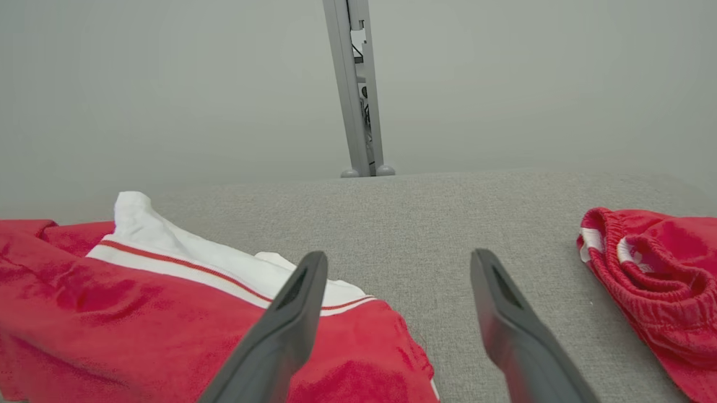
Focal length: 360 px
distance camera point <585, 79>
Approx. 23.7 inches.

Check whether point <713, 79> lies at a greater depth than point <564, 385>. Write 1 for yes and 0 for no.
1

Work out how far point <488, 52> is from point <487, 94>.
Approx. 2.8 inches.

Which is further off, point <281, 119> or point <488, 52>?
Point <281, 119>.

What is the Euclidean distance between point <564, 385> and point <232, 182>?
Approx. 31.4 inches.

